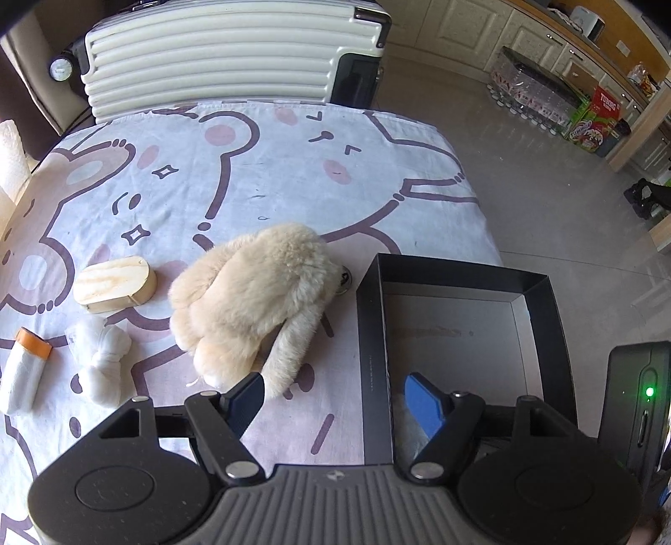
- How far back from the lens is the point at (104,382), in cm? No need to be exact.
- Close to 20 cm.
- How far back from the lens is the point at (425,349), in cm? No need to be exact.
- Close to 29 cm.
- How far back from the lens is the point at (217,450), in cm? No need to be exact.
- Close to 7 cm.
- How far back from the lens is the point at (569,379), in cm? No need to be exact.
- Close to 24 cm.
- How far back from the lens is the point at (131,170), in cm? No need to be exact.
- Close to 33 cm.
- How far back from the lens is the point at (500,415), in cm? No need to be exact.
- Close to 8 cm.
